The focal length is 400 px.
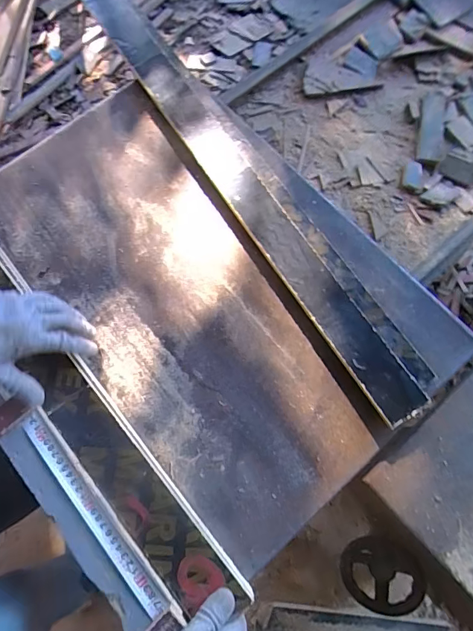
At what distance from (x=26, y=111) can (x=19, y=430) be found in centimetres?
147.5

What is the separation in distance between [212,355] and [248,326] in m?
0.07

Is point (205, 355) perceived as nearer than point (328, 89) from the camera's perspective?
Yes

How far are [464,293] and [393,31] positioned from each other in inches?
24.28

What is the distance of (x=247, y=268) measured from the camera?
1.988ft

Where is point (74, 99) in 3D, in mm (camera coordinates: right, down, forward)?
(-609, -813, 1505)

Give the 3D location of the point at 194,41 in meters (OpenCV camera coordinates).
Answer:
(-0.166, -1.083, 1.586)

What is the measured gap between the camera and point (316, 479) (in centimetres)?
51.8

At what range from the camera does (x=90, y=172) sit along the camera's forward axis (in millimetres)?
662

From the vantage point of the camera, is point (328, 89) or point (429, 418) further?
point (328, 89)

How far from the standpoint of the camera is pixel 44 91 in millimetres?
1559

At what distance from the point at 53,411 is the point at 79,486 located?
0.10 meters

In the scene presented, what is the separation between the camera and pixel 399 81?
0.78m

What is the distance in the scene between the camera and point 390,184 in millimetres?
705

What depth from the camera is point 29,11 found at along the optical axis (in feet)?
5.04

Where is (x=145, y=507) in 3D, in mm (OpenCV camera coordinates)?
(-108, 227, 473)

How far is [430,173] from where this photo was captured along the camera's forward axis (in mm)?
708

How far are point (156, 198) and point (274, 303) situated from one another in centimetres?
25.9

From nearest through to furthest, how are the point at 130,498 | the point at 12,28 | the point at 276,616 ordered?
1. the point at 130,498
2. the point at 276,616
3. the point at 12,28

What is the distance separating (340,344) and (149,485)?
300 mm

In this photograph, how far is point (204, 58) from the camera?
5.040 feet

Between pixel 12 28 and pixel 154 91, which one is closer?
pixel 154 91

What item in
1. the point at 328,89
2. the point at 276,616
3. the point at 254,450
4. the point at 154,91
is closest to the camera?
the point at 254,450
